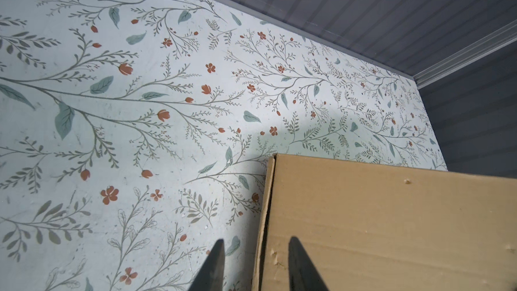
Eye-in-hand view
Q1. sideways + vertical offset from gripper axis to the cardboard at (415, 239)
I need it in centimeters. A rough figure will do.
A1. You'd move 18 cm to the right and 11 cm down.

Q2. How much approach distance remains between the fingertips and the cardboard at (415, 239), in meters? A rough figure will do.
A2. About 0.09 m.

